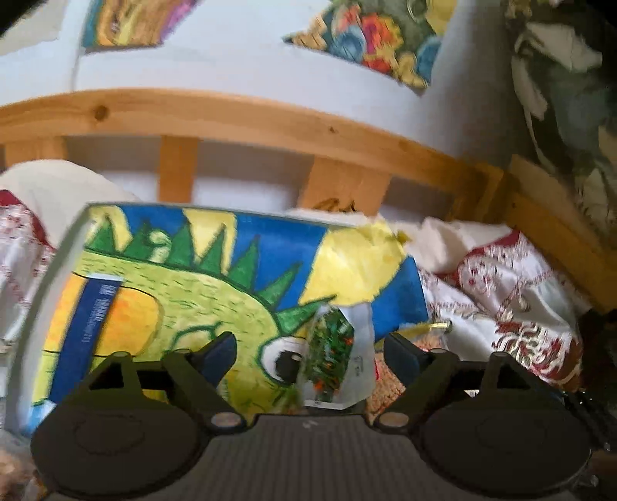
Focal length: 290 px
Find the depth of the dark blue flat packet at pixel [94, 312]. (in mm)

About 196 millimetres from the camera.

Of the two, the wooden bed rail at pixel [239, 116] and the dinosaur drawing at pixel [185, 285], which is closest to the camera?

The dinosaur drawing is nearer the lens.

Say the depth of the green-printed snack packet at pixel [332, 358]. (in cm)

The depth is 18.5 centimetres.

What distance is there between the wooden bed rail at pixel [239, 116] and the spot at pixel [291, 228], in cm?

~14.3 centimetres

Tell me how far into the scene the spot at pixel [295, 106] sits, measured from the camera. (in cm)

29.5 centimetres or so.

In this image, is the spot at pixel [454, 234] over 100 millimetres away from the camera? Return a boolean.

True

